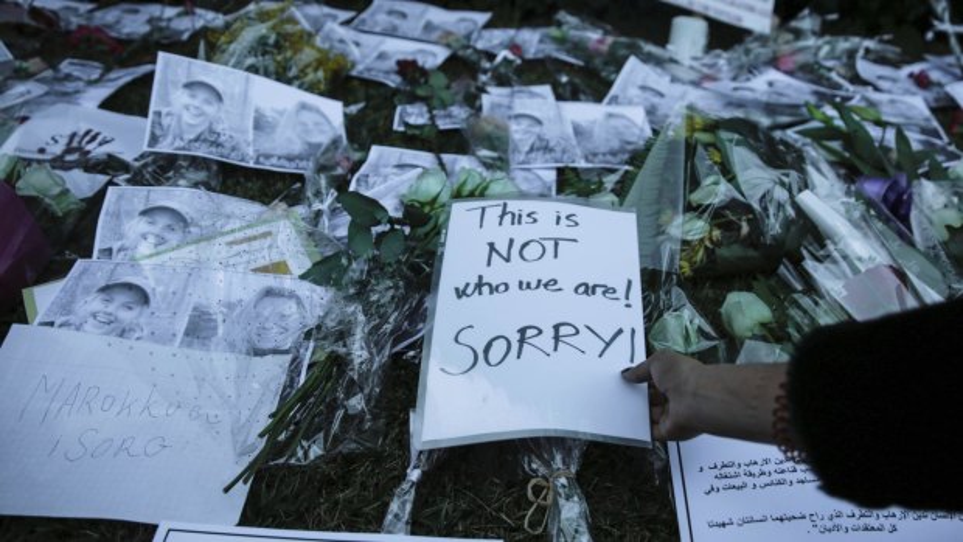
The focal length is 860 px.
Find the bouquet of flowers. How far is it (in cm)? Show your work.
Location: (716, 198)
Edge pixels: (639, 232), (802, 160)
Size in pixels = √((802 - 639)² + (232 - 160)²) = 178 px
Real size ≈ 21.9 cm
Distance from the camera = focal length · real size / size in pixels = 860 · 21.9 / 178 = 105.8 cm
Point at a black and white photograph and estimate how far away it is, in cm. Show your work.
Location: (187, 306)
Edge pixels: (53, 300), (320, 312)
Size in pixels = √((320 - 53)² + (312 - 300)²) = 267 px
Real size ≈ 29.1 cm
Distance from the camera = focal length · real size / size in pixels = 860 · 29.1 / 267 = 93.7 cm
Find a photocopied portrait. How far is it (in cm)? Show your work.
Location: (163, 219)
Edge pixels: (97, 229), (263, 205)
Size in pixels = √((263 - 97)² + (229 - 205)²) = 168 px
Real size ≈ 20.2 cm
Distance from the camera = focal length · real size / size in pixels = 860 · 20.2 / 168 = 103.4 cm
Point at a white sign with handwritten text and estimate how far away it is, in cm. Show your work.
Location: (533, 326)
Edge pixels: (505, 438), (564, 205)
Size in pixels = √((564 - 505)² + (438 - 205)²) = 240 px
Real size ≈ 24.6 cm
Distance from the camera = focal length · real size / size in pixels = 860 · 24.6 / 240 = 88.2 cm
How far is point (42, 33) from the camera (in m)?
1.451
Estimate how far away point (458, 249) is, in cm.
93.5
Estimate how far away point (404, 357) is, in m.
0.945
